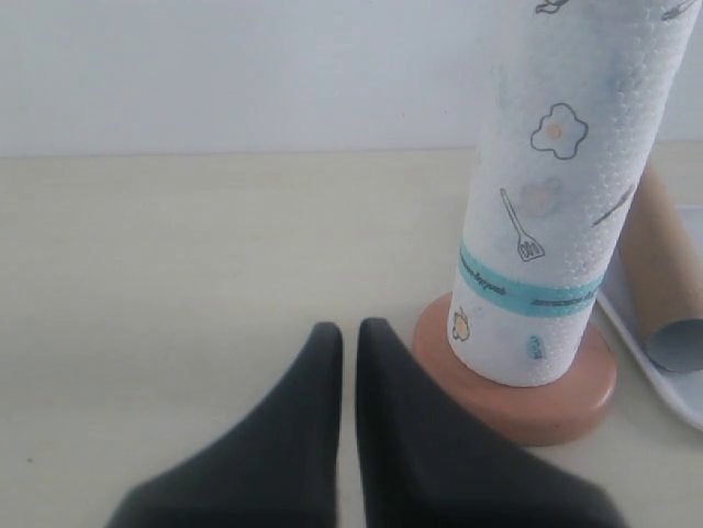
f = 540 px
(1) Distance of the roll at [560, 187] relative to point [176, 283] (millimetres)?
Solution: ~325 mm
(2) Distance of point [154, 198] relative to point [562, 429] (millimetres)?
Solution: ~448 mm
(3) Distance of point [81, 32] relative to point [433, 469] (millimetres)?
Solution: ~646 mm
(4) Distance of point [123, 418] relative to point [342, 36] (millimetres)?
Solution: ~444 mm
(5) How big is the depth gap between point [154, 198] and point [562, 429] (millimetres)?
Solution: Roughly 262 mm.
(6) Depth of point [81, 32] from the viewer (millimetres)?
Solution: Roughly 581 mm from the viewpoint.
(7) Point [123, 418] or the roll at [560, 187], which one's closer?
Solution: Should be the roll at [560, 187].
